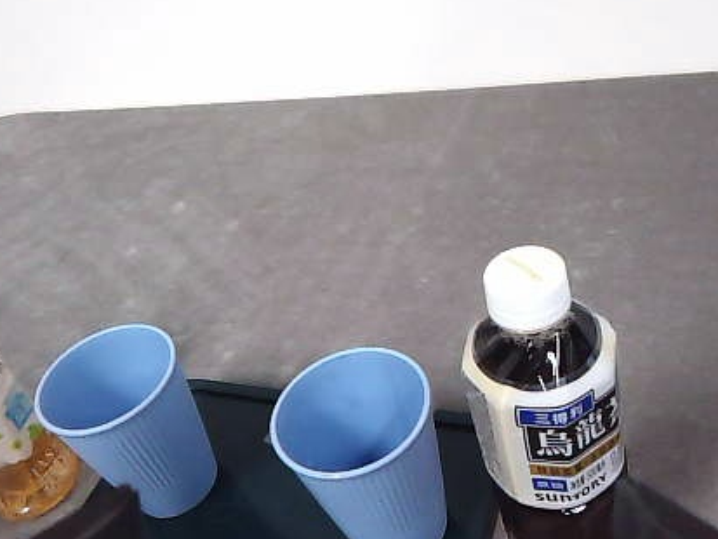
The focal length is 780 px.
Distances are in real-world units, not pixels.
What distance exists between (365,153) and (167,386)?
0.388m

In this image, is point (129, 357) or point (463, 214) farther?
point (463, 214)

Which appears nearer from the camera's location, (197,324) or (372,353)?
(372,353)

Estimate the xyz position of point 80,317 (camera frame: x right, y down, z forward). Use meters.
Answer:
(-0.240, 0.042, 0.682)

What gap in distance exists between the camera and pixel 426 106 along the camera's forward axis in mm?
802

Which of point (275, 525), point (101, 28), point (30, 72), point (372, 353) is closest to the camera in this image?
point (372, 353)

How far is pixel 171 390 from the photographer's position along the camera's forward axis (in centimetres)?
44.3

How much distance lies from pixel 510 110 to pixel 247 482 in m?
0.444

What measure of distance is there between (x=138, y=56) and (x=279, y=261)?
15.19 inches

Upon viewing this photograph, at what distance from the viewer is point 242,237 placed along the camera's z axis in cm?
71.3

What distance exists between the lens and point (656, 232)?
582 mm

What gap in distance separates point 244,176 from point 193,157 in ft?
0.278

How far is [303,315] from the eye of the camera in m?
0.612

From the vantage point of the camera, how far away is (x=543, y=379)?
0.952ft

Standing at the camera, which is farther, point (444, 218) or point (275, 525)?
point (444, 218)

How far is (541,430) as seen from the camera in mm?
297

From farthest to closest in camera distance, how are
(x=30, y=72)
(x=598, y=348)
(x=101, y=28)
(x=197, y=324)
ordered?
(x=30, y=72) > (x=101, y=28) > (x=197, y=324) > (x=598, y=348)

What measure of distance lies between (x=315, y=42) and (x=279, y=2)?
0.052m

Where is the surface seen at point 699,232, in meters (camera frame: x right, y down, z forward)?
(0.248, -0.027, 0.570)

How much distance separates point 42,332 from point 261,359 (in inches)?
8.63

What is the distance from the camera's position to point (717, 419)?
452 millimetres

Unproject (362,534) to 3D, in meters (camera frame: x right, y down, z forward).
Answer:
(0.002, 0.138, 0.401)

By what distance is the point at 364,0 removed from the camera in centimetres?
78.7
